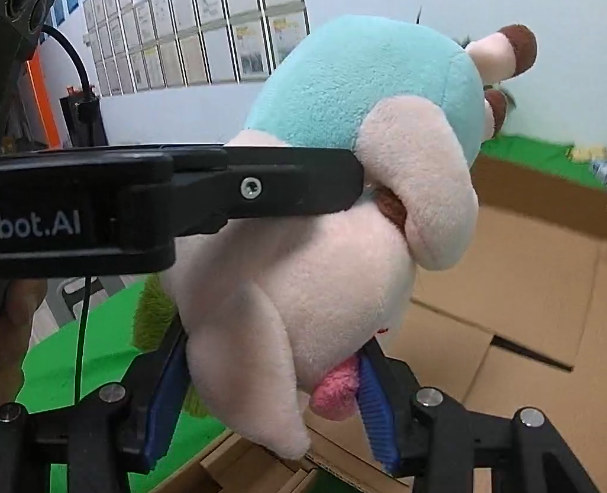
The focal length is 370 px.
How far is the spot at (265,206) from where the picture was taken, in m? Digits only.

0.094

please estimate depth for the spot at (335,345)
Give it in m. Digits only.

0.109

What distance is the spot at (267,35) from the camera at, in m? Digits only.

1.616

Tell me how far it is between the spot at (265,206) and the spot at (307,218). Give it in m. Digits only.

0.019

Guess how far the spot at (307,156) is from the lens. Give it in m. Digits only.

0.099

How far does the camera sit from the spot at (121,80), in m? Digits only.

2.640

Distance between the spot at (121,80) and the spot at (307,156) please
Give it in m. Digits only.

3.302

